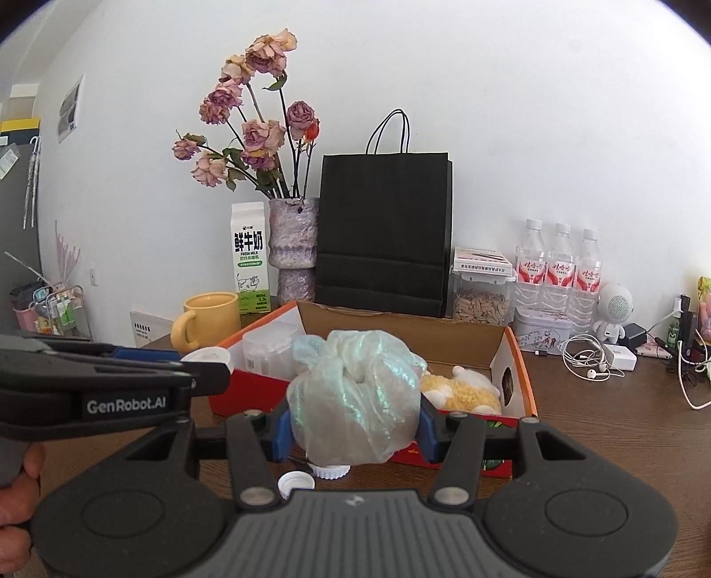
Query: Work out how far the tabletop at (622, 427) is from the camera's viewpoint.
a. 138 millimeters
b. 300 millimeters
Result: b
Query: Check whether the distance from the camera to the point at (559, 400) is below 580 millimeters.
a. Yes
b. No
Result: a
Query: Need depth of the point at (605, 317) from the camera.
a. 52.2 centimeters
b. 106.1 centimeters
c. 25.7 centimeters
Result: a
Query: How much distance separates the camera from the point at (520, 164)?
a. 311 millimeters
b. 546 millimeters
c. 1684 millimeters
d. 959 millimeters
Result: b
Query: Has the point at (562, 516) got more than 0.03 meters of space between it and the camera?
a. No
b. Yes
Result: b
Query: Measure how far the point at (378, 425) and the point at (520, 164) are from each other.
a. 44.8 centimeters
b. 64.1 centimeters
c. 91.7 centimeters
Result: b
